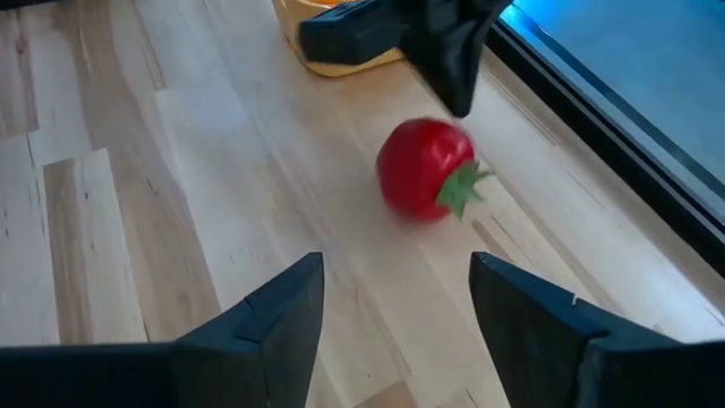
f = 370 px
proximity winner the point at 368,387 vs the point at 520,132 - The point at 368,387
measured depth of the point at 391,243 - 25.8 cm
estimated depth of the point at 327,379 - 21.1 cm
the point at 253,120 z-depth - 30.8 cm
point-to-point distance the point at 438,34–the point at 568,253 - 17.5 cm
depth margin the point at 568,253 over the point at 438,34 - 5.0 cm
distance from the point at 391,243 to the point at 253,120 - 15.7 cm
